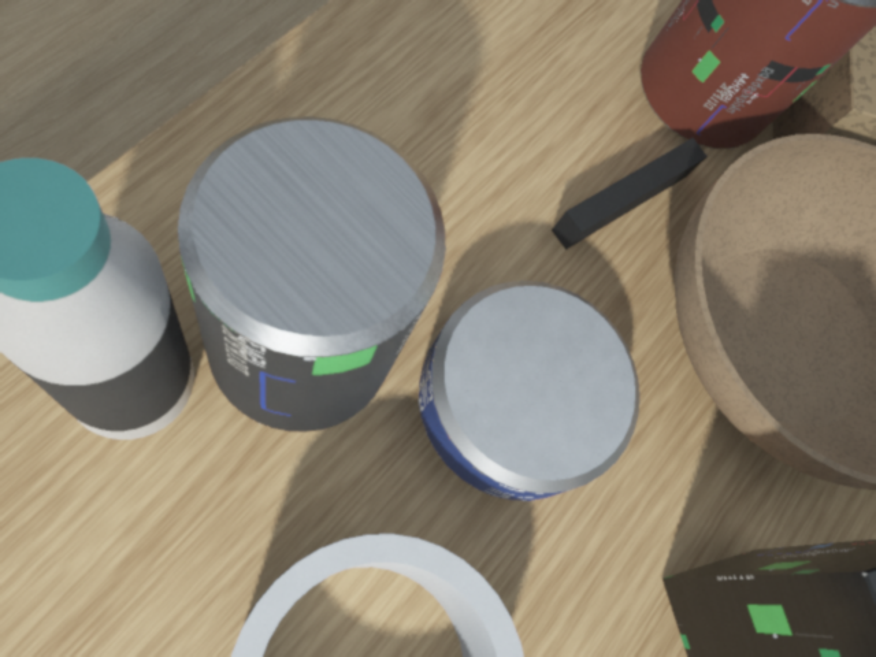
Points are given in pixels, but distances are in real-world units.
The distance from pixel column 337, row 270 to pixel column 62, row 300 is 7 cm.
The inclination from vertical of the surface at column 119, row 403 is 0°.
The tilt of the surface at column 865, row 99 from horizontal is 0°.
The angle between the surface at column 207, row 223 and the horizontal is 0°.
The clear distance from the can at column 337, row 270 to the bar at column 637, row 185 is 9 cm.
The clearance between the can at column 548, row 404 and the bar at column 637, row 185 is 4 cm.
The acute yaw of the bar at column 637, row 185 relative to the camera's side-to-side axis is 35°.
